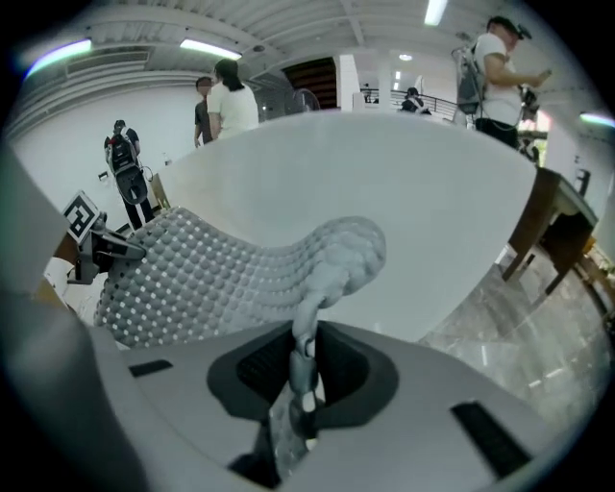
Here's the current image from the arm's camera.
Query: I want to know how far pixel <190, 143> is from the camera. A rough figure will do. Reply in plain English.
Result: Pixel <190, 143> appears at a camera distance of 2.2 meters.
